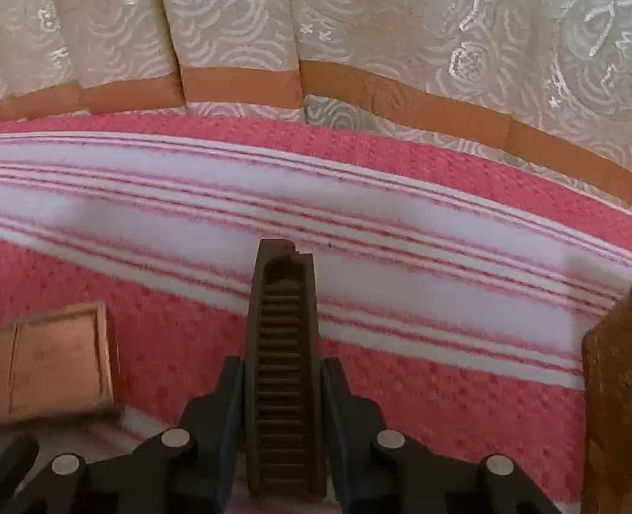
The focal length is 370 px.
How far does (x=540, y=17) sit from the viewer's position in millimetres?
169

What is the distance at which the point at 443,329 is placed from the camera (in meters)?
0.148

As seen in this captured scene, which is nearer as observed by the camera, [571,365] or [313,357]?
[313,357]

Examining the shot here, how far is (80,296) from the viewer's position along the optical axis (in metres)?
0.140

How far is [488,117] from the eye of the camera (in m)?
0.228

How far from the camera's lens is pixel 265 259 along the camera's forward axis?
0.144m

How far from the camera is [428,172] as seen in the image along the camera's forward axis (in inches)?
8.85

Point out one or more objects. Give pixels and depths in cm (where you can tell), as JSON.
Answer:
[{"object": "striped cloth", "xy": [156, 221], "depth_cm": 17.5}, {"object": "gold tin", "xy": [627, 448]}, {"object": "brown comb", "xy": [284, 371], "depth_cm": 11.3}]

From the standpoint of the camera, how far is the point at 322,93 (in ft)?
0.856

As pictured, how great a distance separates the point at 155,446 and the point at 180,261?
103 mm

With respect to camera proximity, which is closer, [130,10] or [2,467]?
[2,467]

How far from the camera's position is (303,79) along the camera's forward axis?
0.827 feet

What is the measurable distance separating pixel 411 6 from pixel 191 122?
0.569 feet

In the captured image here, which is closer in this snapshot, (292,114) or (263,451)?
(263,451)

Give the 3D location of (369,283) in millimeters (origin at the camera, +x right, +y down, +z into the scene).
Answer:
(24, 12, 161)

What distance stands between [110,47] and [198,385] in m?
0.248

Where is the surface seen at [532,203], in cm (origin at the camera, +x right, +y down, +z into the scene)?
(14.9, -3.7, 21.9)

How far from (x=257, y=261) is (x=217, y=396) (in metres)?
0.063
